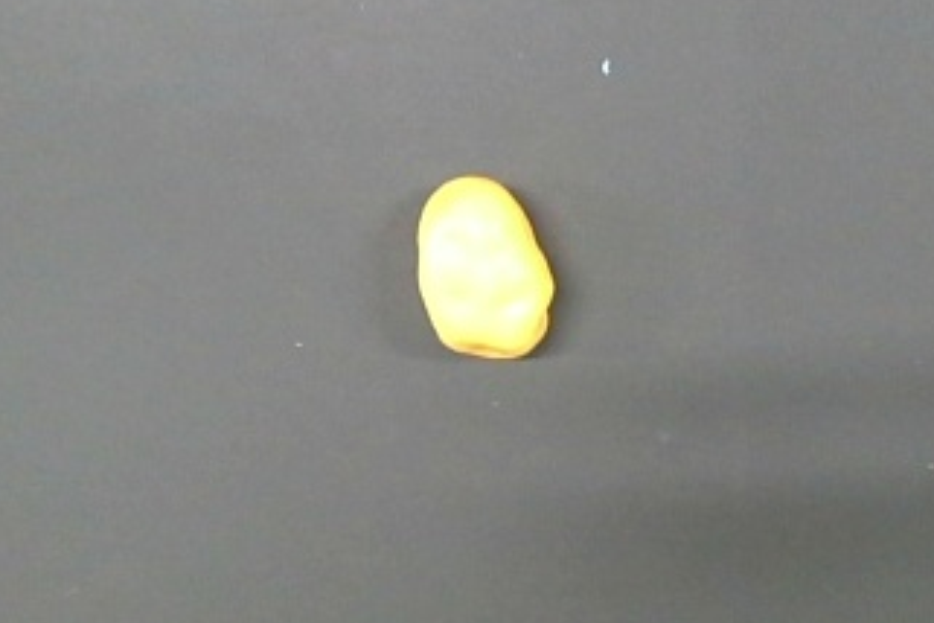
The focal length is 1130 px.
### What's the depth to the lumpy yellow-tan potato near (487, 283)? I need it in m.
About 0.559 m.

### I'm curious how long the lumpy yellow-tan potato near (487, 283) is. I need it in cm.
About 9.0 cm.

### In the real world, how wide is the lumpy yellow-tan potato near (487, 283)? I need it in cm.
About 6.4 cm.

